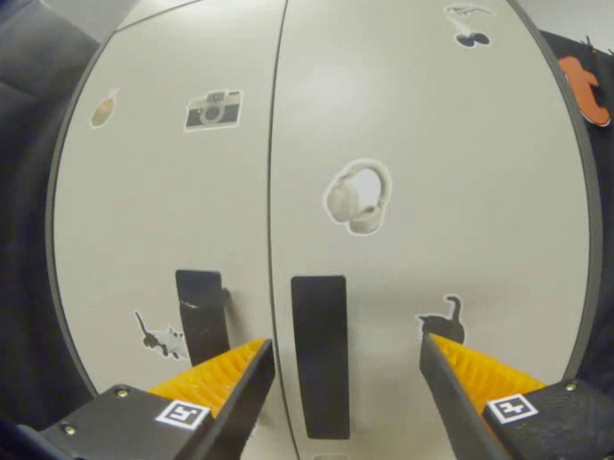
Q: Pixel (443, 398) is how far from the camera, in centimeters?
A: 9.4 cm
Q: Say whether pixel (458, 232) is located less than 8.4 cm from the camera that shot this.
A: no
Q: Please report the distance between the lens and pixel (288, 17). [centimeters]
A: 19.7 cm
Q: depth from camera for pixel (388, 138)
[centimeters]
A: 18.1 cm
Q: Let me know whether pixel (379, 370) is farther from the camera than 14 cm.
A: yes
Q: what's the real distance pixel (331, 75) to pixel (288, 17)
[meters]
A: 0.101 m
